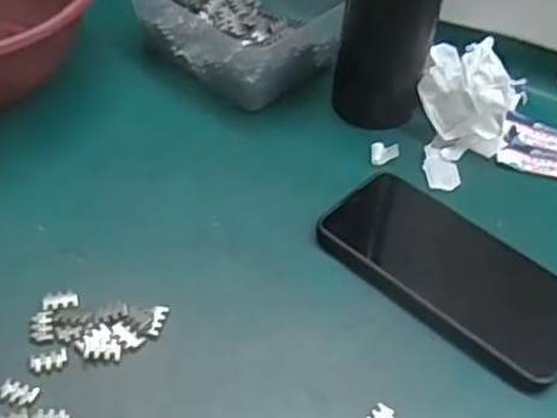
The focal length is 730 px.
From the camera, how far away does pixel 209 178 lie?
51.0cm

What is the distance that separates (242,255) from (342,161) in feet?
0.376

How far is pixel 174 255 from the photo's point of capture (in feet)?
1.490

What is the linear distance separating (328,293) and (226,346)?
71 millimetres

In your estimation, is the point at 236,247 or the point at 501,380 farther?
the point at 236,247

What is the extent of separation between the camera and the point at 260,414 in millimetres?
381

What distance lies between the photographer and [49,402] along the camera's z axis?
1.235ft

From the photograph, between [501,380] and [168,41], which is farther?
[168,41]

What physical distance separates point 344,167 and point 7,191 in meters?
0.229

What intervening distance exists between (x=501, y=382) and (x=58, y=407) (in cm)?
23.7

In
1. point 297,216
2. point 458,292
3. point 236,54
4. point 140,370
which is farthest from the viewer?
point 236,54

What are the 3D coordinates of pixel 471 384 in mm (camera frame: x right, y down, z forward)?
(105, 96, 400)

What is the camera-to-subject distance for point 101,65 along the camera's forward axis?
1.945 feet

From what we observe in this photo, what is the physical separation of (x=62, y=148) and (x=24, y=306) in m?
0.155

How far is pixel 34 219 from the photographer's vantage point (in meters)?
0.467

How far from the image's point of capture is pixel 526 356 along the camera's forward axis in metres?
0.409

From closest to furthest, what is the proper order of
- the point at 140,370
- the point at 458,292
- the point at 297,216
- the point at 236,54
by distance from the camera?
the point at 140,370
the point at 458,292
the point at 297,216
the point at 236,54

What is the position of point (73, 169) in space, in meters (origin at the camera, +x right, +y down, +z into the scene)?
(-0.144, -0.028, 0.512)

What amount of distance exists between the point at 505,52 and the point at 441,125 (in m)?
0.096

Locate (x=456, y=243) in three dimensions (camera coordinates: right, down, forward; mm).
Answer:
(112, 22, 460)

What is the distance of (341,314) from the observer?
42.7 centimetres

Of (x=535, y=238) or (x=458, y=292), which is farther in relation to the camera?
(x=535, y=238)

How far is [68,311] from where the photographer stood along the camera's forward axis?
41.5 cm
